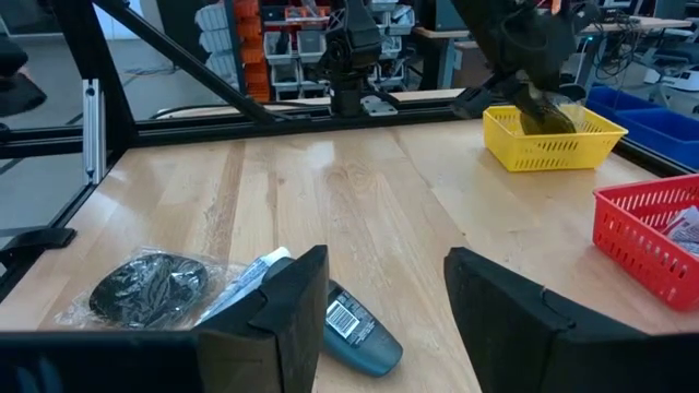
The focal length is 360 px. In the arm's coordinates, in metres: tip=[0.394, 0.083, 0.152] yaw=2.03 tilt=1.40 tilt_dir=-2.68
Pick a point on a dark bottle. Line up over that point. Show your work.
Dark bottle: at (355, 329)
Where the gripper would land: below the picture
Gap right in the picture ≈ -0.014 m
Gap up in the picture ≈ 0.076 m
Picture right, in the arm's axes = (cos(yaw), sin(yaw)) = (cos(2.03), sin(2.03)) = (-0.443, 0.896)
Picture up, in the arm's axes = (-sin(yaw), cos(yaw)) = (-0.896, -0.443)
Move = gap right × picture right + gap up × picture up = -0.014 × (-0.443, 0.896) + 0.076 × (-0.896, -0.443) = (-0.062, -0.046) m
New position = tip + move = (0.394, 0.083) + (-0.062, -0.046) = (0.332, 0.037) m
Distance to move = √((-0.062)² + (-0.046)²) = 0.077 m
Already lined up (within 0.02 m)? 0.077 ≥ 0.02, so no
